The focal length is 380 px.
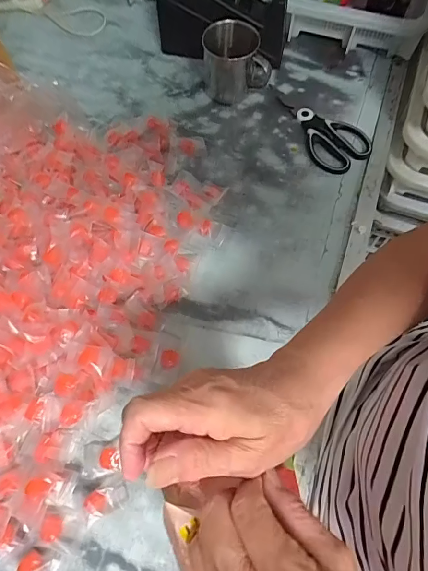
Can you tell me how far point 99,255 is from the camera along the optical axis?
0.447 m

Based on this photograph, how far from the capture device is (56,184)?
500 millimetres

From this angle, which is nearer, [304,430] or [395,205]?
[304,430]

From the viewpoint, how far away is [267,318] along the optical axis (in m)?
0.449

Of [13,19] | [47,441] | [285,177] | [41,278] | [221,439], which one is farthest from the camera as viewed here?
[13,19]

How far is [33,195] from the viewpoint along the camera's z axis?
47.4 cm

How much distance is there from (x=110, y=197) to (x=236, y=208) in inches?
6.54

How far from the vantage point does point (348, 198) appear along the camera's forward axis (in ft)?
1.718

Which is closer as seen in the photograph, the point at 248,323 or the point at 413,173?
the point at 248,323

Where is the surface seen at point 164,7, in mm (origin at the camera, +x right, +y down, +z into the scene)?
(-74, -417, 566)

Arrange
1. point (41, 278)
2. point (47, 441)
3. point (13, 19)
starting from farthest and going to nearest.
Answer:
point (13, 19)
point (41, 278)
point (47, 441)

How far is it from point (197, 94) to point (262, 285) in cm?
34.2

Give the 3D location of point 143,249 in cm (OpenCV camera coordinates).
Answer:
(-8.7, -4.5, 46.6)

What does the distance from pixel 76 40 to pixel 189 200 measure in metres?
0.382

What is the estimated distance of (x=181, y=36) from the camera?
0.595 metres

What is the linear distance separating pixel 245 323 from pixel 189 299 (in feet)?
0.237

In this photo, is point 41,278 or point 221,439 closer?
point 221,439

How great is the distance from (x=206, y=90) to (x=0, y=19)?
0.422 metres

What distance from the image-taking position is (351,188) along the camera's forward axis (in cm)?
52.5

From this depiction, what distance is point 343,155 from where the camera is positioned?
1.785 ft

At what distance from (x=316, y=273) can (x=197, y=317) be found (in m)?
0.160

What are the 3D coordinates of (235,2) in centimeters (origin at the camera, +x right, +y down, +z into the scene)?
(3.2, -41.8, 55.8)

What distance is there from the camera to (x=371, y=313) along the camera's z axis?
0.285 metres
